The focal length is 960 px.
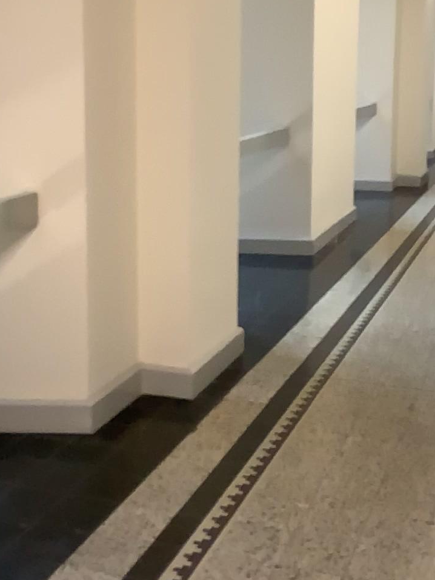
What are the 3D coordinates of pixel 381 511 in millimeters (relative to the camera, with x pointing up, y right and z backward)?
(-727, 545, -3249)

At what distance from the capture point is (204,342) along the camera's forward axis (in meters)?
4.55

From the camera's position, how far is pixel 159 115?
4.07m

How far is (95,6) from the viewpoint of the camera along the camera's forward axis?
11.9ft

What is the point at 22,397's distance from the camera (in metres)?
3.89

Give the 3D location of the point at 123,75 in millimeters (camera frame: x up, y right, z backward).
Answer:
(869, -384, -3861)

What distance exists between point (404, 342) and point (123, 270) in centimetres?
167

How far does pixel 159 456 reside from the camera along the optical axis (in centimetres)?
369

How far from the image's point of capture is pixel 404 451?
3.69 metres

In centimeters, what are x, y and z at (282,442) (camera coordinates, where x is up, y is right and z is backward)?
(-59, 25, -380)

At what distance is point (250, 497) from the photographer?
132 inches

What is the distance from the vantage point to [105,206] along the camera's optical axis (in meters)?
3.83

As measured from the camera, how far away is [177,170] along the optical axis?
4198 millimetres
